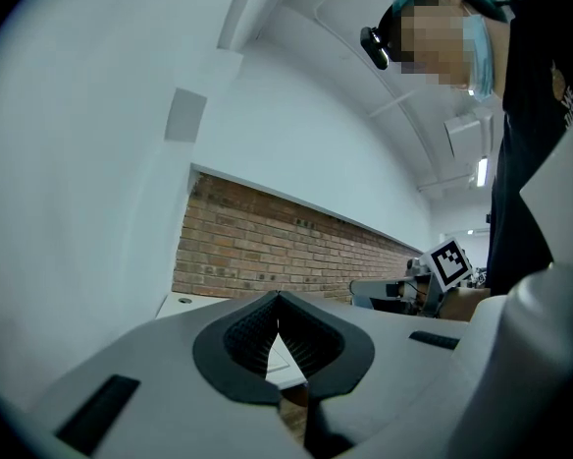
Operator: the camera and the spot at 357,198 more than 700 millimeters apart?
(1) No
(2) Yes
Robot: 2
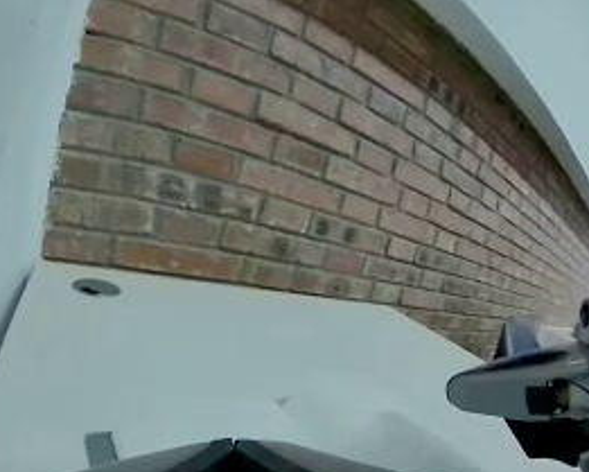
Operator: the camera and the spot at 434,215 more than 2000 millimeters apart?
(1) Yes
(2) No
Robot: 2
